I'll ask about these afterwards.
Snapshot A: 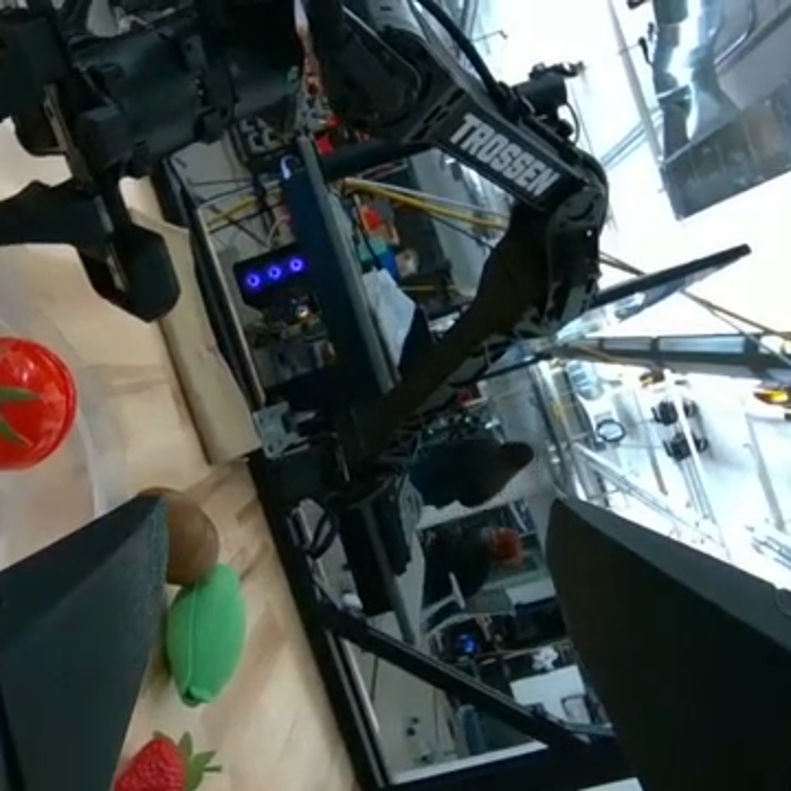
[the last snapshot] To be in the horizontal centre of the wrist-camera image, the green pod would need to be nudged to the right.
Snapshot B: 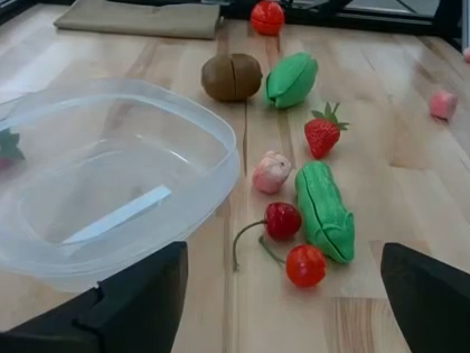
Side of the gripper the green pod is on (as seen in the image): right
